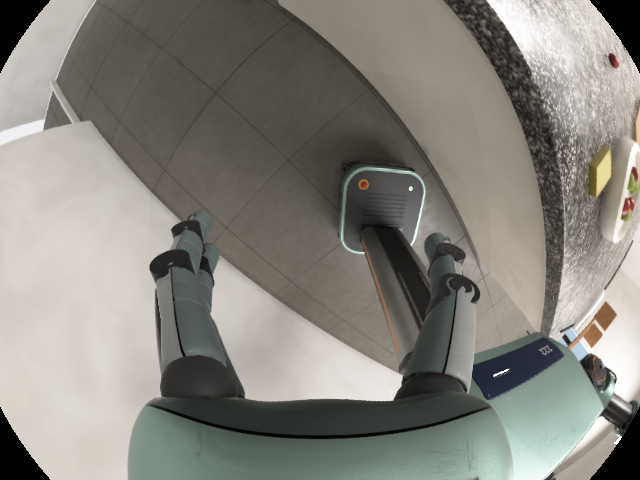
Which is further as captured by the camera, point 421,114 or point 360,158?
point 360,158

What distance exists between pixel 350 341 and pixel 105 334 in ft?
6.275

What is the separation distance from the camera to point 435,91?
518 millimetres

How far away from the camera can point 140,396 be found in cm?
48.8

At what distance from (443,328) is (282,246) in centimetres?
137.5

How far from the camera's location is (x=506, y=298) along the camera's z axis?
1750mm

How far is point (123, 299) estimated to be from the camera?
0.688 metres

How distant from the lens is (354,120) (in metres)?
1.034

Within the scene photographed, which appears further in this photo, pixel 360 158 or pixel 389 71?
pixel 360 158

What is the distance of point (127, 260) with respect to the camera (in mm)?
810

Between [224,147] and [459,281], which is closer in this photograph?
[459,281]

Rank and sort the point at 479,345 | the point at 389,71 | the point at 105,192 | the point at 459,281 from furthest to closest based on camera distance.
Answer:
the point at 479,345 → the point at 105,192 → the point at 389,71 → the point at 459,281

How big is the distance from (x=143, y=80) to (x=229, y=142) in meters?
0.853

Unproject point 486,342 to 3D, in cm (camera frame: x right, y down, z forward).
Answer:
(232.6, 143.2, 217.3)

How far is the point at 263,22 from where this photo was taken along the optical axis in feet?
2.403

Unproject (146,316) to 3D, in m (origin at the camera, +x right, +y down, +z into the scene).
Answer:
(-0.814, 0.359, 0.748)

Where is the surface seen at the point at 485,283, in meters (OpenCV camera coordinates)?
(1.564, 0.411, 1.613)

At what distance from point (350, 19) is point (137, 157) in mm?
1512

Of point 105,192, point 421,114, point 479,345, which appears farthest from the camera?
point 479,345

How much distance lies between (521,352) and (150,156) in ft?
6.094

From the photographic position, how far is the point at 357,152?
3.674ft

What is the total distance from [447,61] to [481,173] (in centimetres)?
45.9

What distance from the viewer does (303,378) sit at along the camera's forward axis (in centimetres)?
126.1
